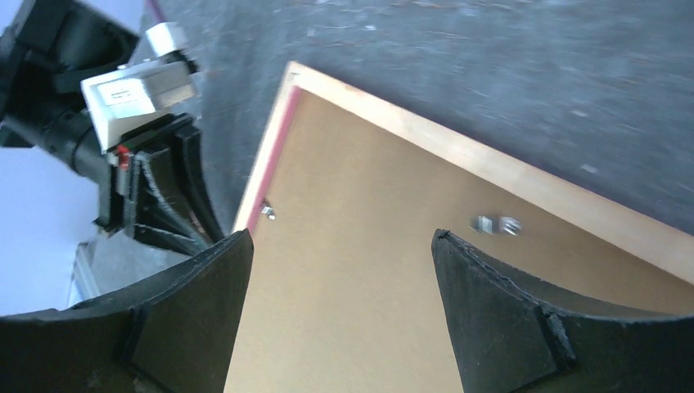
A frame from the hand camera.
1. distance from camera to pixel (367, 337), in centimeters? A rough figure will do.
23cm
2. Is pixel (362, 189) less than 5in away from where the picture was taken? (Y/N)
N
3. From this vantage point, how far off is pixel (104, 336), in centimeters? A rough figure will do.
6cm
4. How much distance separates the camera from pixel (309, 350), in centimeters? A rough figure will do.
27cm
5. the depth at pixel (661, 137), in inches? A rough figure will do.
6in
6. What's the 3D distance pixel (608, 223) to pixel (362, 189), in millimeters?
131mm
